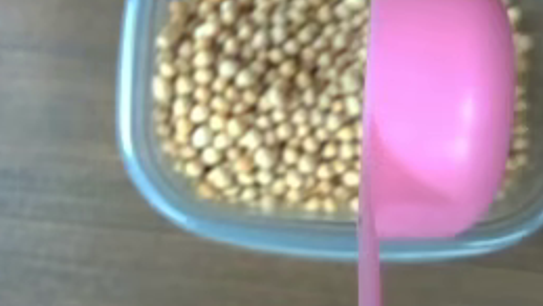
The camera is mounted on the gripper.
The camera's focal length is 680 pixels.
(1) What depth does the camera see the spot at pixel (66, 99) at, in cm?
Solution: Roughly 31.0 centimeters.
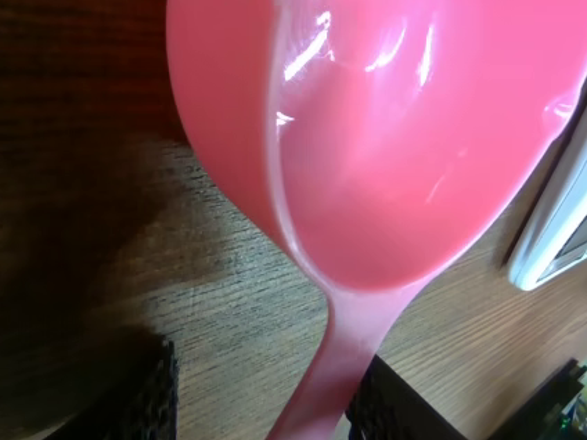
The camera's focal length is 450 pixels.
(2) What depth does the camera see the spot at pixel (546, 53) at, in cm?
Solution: Roughly 8.2 centimeters.
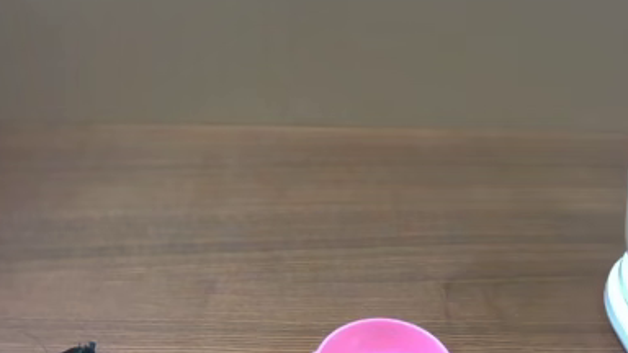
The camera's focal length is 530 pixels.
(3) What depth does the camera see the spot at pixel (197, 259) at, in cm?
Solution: Roughly 40.6 centimeters.
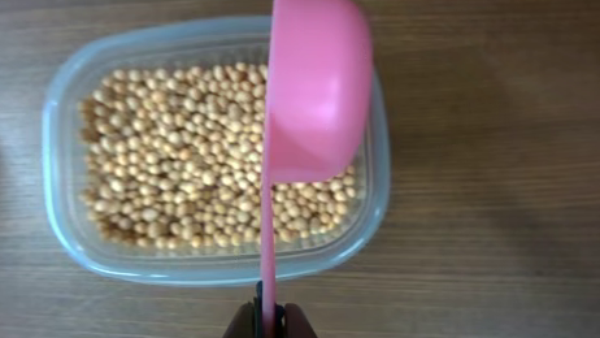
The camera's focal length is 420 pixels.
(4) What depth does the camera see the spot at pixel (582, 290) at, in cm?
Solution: Roughly 25.0 centimeters.
